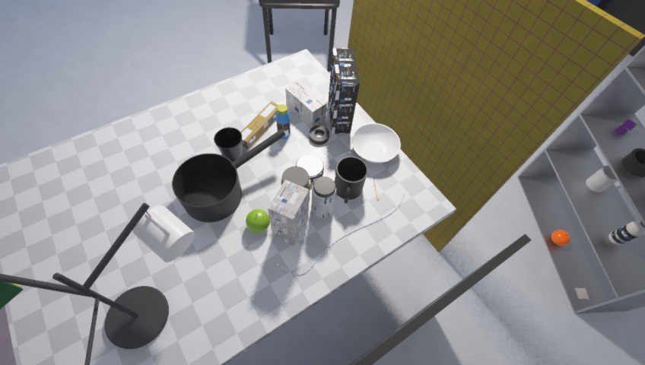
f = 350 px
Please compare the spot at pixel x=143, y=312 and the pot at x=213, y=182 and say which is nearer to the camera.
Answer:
the spot at pixel x=143, y=312
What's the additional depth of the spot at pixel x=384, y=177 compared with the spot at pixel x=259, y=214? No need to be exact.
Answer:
approx. 153 mm
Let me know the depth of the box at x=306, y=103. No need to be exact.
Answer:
approx. 1101 mm
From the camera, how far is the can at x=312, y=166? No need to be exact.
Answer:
approx. 1032 mm
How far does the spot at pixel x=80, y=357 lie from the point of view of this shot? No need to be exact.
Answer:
approx. 771 mm
